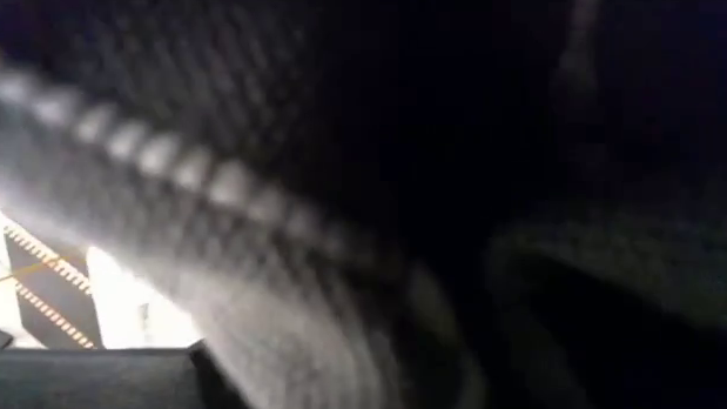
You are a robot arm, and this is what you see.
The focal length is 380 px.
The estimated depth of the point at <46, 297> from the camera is 255 cm.
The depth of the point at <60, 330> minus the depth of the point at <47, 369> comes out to 256 cm.
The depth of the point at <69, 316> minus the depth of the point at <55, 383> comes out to 245 cm.
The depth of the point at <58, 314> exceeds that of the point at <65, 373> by 251 cm.
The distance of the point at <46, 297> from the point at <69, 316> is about 24 cm.
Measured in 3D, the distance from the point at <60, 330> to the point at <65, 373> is 341 cm.
